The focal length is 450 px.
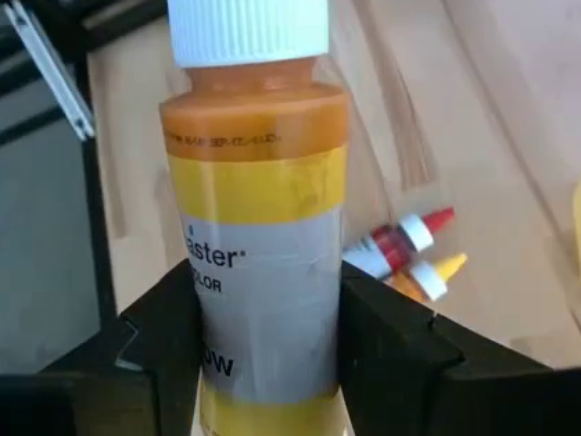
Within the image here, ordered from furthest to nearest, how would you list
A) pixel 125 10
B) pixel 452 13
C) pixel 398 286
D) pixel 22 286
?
1. pixel 22 286
2. pixel 125 10
3. pixel 452 13
4. pixel 398 286

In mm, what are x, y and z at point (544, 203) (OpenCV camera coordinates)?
(187, -11, 360)

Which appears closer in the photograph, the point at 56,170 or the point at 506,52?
the point at 506,52

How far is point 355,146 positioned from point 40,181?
4.902 feet

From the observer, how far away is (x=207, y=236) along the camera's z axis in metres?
0.078

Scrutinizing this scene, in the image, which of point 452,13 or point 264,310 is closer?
point 264,310

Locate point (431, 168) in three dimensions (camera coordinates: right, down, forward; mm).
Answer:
(114, -41, 385)

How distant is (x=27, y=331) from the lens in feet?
4.603

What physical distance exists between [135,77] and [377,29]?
26.2 cm

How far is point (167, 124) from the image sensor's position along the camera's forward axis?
0.243ft

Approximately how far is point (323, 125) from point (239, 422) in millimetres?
61

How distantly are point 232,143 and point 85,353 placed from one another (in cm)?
3.7

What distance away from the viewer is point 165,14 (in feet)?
1.607

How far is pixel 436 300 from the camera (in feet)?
1.187

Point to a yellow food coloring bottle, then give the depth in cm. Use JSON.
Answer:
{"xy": [254, 196], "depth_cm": 7.3}

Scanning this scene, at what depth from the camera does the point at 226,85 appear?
7.0 cm

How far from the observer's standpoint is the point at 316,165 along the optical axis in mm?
74

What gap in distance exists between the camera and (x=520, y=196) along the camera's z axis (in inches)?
14.38
